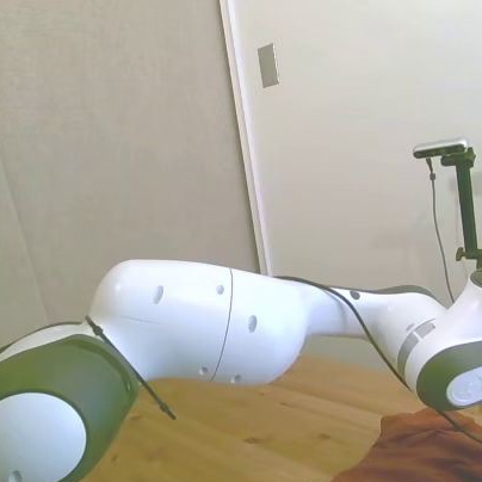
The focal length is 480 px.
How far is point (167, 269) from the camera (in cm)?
40.8
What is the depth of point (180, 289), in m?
0.396
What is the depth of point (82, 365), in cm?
34.2
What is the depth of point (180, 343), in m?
0.393
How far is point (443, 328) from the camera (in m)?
0.505
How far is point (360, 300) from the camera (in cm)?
57.0
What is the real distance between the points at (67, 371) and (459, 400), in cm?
37.3
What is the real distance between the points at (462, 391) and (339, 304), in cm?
16.1
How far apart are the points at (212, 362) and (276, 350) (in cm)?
5.5
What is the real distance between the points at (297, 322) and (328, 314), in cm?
12.7
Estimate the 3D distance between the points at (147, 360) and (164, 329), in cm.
3.0
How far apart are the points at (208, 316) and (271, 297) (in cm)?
5.9
